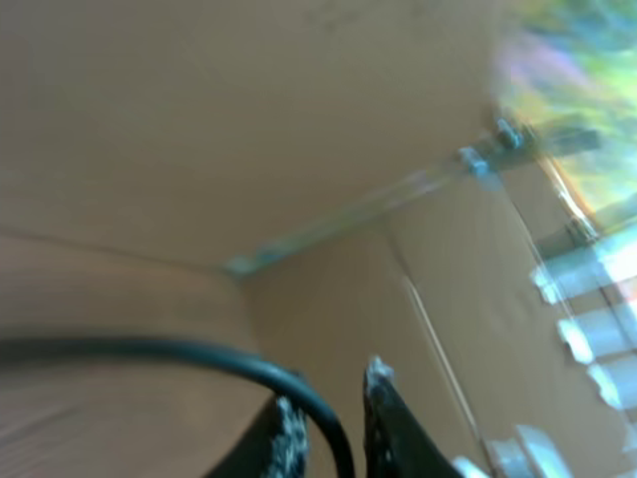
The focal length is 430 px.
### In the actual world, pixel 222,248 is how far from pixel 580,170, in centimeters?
Just about 88.3 cm.

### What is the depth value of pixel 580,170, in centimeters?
Roughly 100.1 cm.

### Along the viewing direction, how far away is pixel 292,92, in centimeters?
It's roughly 59.6 cm from the lens.

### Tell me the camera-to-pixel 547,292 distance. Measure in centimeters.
Maybe 98.1 cm.

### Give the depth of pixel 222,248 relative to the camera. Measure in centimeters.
Looks like 104.7 cm.

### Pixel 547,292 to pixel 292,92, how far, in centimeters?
approx 76.5 cm

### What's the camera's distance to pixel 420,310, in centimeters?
Maybe 106.0 cm.

